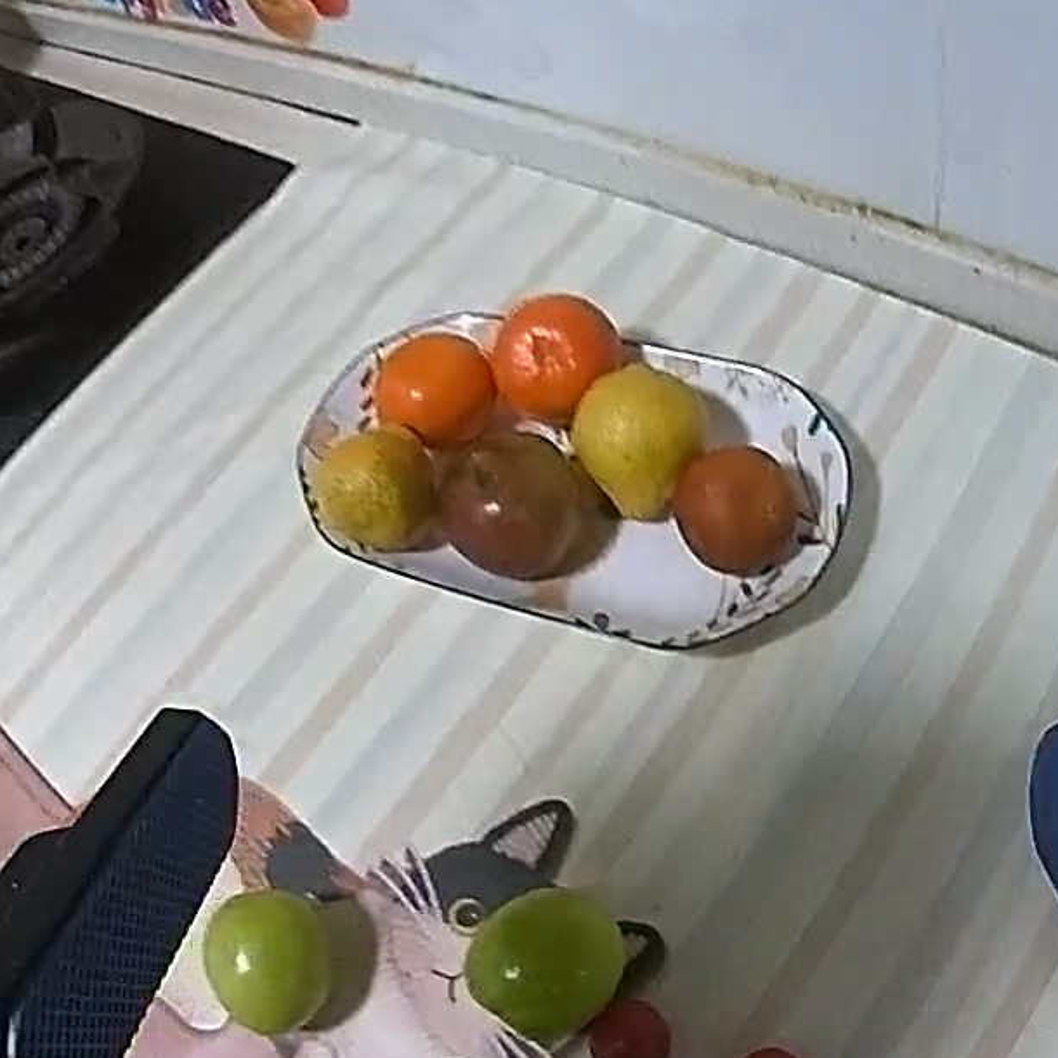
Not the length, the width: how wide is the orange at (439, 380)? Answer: 59 millimetres
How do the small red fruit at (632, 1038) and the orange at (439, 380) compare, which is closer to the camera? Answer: the small red fruit
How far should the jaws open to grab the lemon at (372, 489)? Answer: 58 millimetres
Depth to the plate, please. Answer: 480 millimetres
